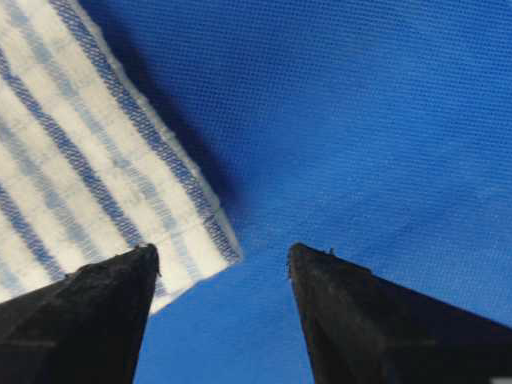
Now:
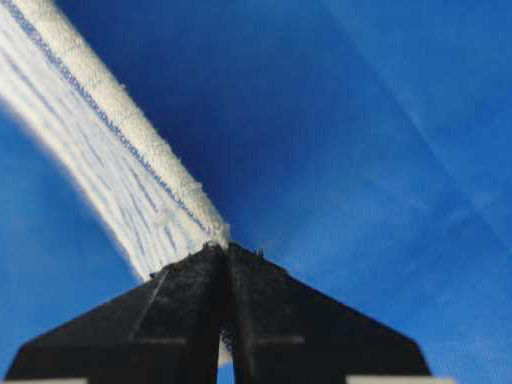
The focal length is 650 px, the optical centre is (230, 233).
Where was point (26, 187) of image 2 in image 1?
out of view
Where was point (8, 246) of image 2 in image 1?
out of view
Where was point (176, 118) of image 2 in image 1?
out of view
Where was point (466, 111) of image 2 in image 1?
out of view
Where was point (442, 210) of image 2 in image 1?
[505, 86]
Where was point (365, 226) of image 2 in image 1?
[397, 104]
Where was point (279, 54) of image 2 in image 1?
out of view
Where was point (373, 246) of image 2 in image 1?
[406, 133]
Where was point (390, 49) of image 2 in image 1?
out of view
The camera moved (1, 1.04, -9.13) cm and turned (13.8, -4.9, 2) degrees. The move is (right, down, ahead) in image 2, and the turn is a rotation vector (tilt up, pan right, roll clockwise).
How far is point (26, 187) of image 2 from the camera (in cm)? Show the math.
Match in image 1: out of view, so can't triangulate
Depth ≈ 31.0 cm
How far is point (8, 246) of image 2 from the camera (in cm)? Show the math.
Match in image 1: out of view, so can't triangulate
Depth ≈ 30.9 cm
